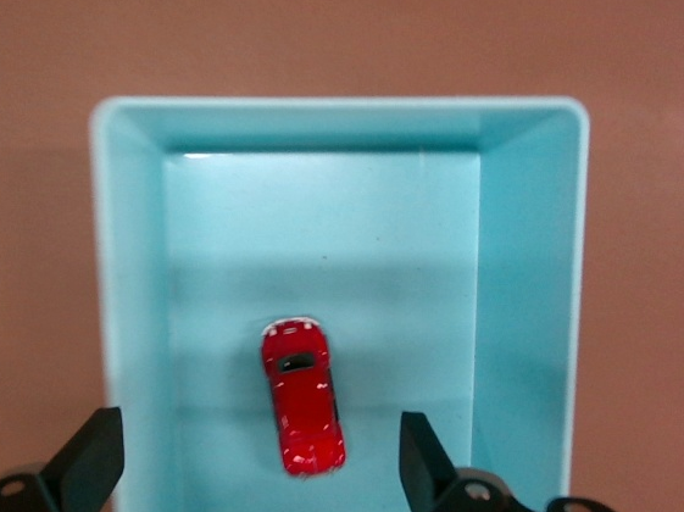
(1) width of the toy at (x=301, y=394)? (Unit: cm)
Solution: approximately 4.0 cm
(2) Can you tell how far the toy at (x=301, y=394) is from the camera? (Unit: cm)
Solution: approximately 29.4 cm
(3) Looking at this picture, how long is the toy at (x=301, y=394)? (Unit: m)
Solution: approximately 0.101 m
